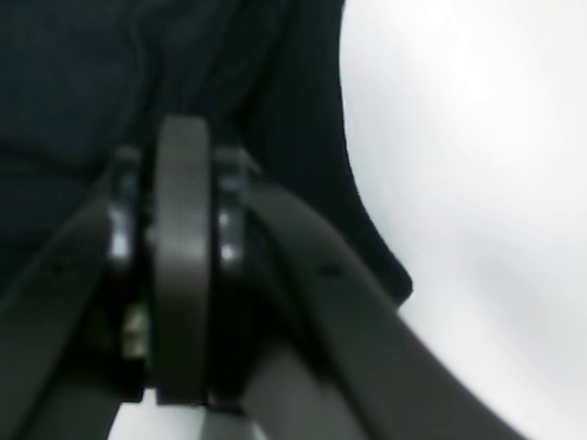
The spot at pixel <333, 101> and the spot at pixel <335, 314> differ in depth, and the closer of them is the spot at pixel <335, 314>.
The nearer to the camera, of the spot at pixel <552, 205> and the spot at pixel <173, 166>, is the spot at pixel <173, 166>.
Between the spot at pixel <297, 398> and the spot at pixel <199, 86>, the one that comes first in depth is the spot at pixel <297, 398>.
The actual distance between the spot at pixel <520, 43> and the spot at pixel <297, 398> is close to fifteen centimetres.
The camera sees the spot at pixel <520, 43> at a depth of nineteen centimetres.
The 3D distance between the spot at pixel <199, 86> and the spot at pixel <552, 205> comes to ten centimetres.
